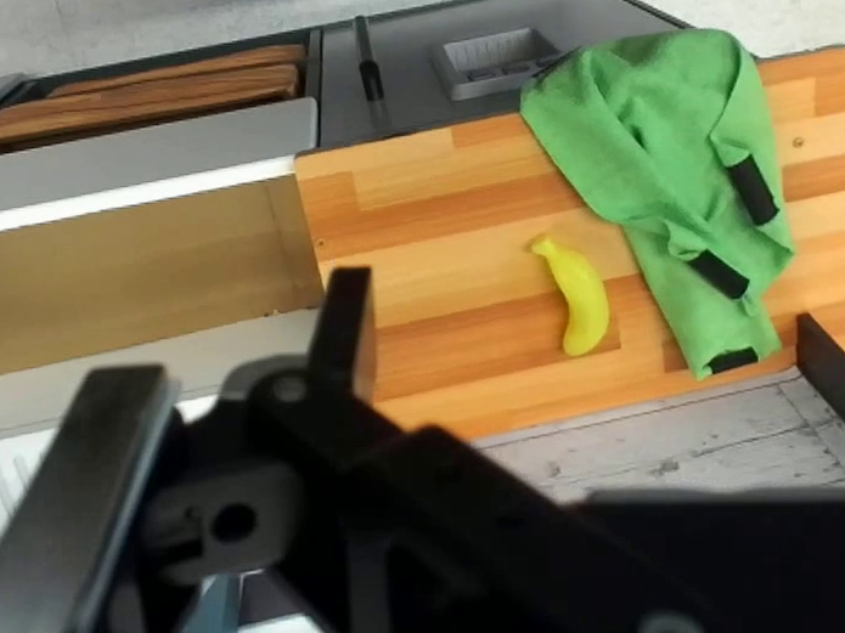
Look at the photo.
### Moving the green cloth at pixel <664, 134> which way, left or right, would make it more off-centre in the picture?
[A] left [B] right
B

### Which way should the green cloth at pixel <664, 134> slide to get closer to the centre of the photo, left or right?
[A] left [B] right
A

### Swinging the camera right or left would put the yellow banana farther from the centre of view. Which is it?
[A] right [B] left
B

